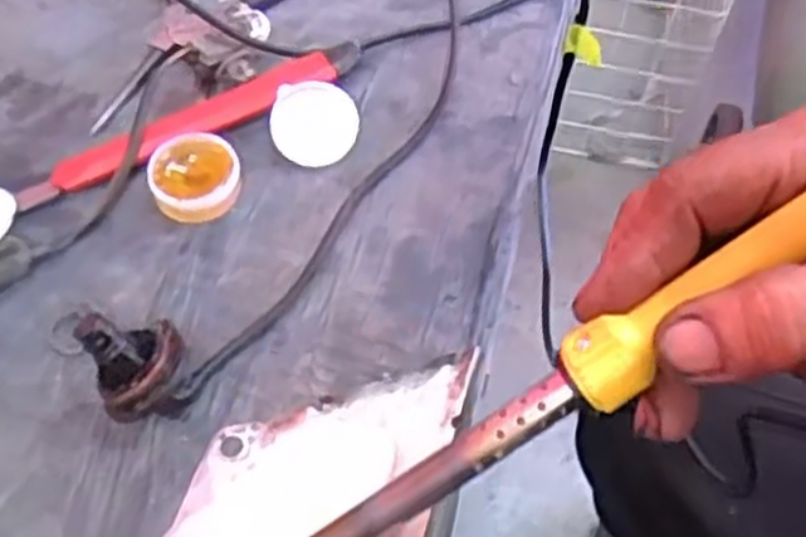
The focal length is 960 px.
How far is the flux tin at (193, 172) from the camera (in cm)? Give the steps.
Edge pixels: (146, 179), (241, 179)
Real size ≈ 3.6 cm
Size in pixels = 241 - 146 = 95 px
Depth = focal length · real size / size in pixels = 960 · 3.6 / 95 = 36.4 cm
